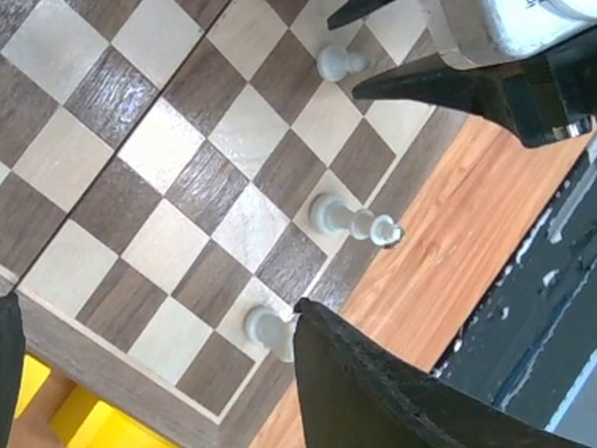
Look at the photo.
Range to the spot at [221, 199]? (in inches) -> Roughly 11.7 inches
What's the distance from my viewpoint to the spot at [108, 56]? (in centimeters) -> Roughly 25.6 centimeters
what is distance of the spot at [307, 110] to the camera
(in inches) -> Roughly 12.5 inches
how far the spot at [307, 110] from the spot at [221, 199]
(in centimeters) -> Roughly 5.8 centimeters
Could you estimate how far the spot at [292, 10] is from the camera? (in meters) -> Roughly 0.302 meters
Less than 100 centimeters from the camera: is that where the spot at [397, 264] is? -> Yes
